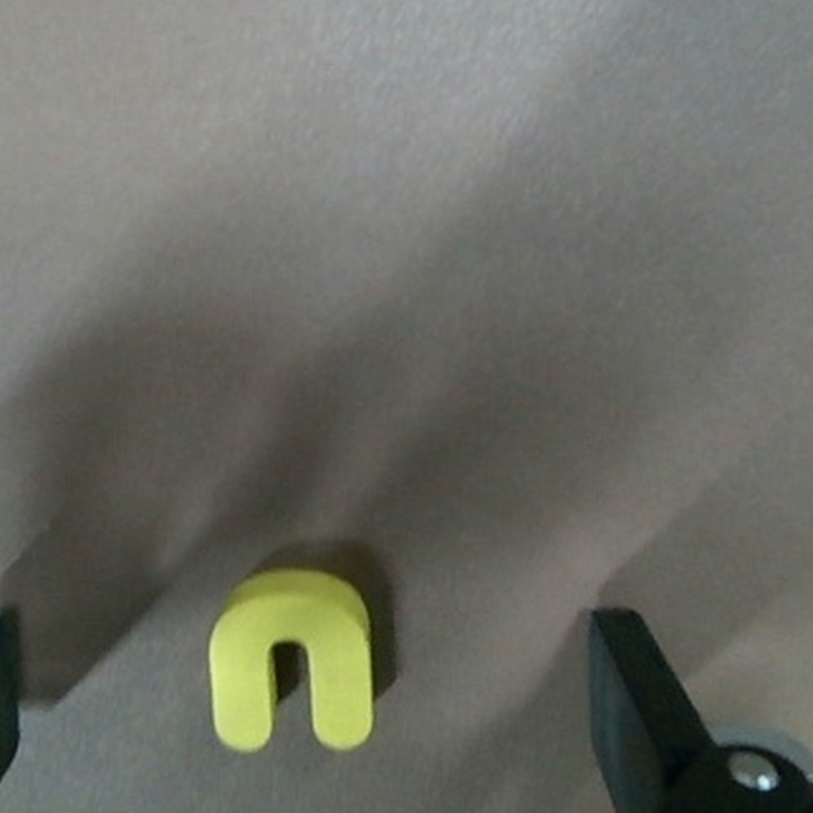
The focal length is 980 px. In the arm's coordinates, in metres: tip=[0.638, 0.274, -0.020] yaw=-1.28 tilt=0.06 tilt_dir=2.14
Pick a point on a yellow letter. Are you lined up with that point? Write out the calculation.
Yellow letter: at (309, 609)
Where the gripper would land: (304, 627)
Gap right in the image ≈ 0.003 m
Gap up in the image ≈ 0.015 m
Image right, in the arm's axes = (cos(yaw), sin(yaw)) = (cos(-1.28), sin(-1.28)) = (0.287, -0.958)
Image up, in the arm's axes = (-sin(yaw), cos(yaw)) = (0.958, 0.287)
Move = gap right · image right + gap up · image up = 0.003 · (0.287, -0.958) + 0.015 · (0.958, 0.287) = (0.015, 0.001) m
Goal = tip + move = (0.638, 0.274) + (0.015, 0.001) = (0.653, 0.275) m
Distance to move = √(0.015² + 0.001²) = 0.015 m
Lined up (within 0.02 m)? 0.015 < 0.02, so yes
